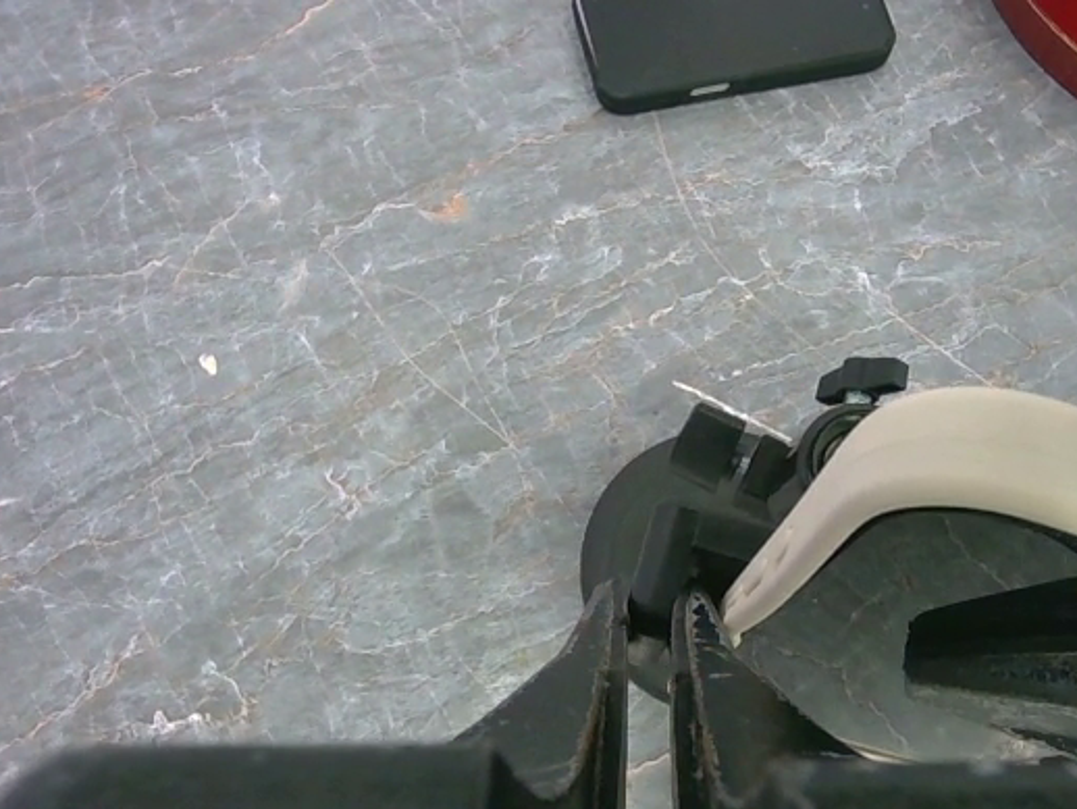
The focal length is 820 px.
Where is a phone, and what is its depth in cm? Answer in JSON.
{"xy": [658, 53], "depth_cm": 38.9}
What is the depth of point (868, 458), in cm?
7.4
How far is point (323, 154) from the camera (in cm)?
37.9
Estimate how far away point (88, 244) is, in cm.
36.2
